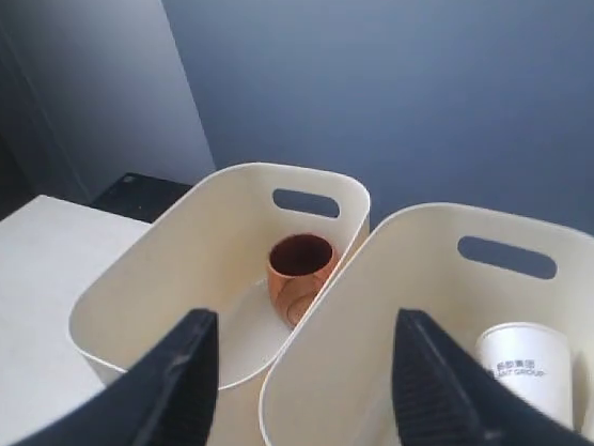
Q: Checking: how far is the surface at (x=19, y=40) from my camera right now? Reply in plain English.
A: The depth of the surface at (x=19, y=40) is 50.4 inches.
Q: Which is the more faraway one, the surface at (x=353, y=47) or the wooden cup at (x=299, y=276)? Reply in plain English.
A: Between the surface at (x=353, y=47) and the wooden cup at (x=299, y=276), the one lying at greater depth is the surface at (x=353, y=47).
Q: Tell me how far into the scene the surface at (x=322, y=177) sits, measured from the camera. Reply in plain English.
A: The surface at (x=322, y=177) appears at a camera distance of 19.4 inches.
